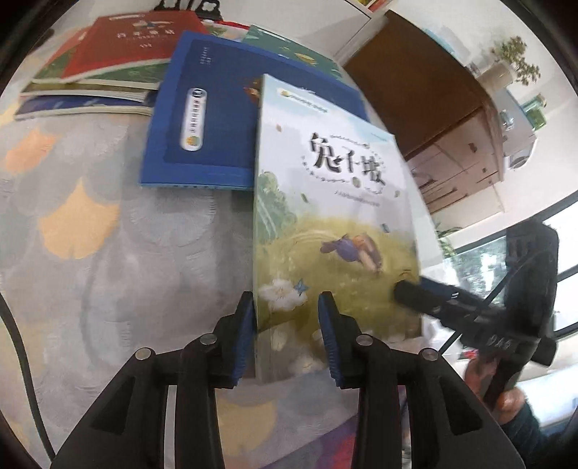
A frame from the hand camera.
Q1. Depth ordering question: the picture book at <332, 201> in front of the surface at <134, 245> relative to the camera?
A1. nope

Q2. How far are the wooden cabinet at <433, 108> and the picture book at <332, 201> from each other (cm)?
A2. ~40.4cm

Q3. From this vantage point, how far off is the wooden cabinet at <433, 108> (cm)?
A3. ~32.3cm

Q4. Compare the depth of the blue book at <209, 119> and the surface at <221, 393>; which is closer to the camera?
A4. the surface at <221, 393>

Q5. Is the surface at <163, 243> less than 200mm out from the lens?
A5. yep

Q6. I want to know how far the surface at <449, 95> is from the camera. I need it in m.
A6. ~0.282m

